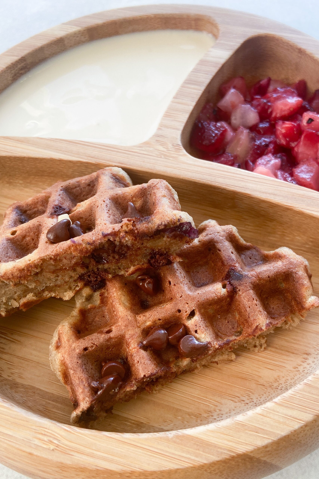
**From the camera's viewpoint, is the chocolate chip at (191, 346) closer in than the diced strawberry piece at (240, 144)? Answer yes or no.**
yes

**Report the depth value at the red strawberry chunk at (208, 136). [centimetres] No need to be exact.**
23

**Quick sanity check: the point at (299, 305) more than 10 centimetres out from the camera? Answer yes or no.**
yes

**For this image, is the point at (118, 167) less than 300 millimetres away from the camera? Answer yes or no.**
yes

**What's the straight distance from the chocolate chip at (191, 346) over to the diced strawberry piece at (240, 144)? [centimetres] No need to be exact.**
10

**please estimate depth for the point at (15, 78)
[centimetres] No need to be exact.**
25

